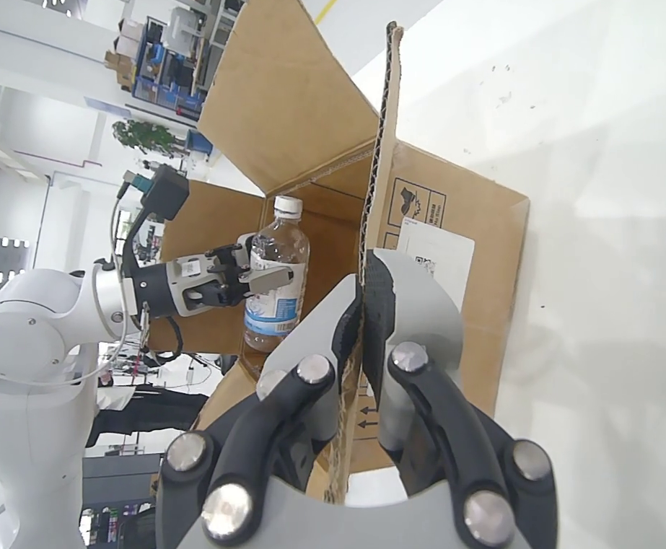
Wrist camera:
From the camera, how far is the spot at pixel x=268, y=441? 0.072 metres.
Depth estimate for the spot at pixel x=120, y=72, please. 4.818 metres.
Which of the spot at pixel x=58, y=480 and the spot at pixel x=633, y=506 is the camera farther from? The spot at pixel x=58, y=480.
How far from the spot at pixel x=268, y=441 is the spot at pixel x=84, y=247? 7.284 metres.
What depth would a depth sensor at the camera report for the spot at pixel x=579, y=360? 0.243 metres.
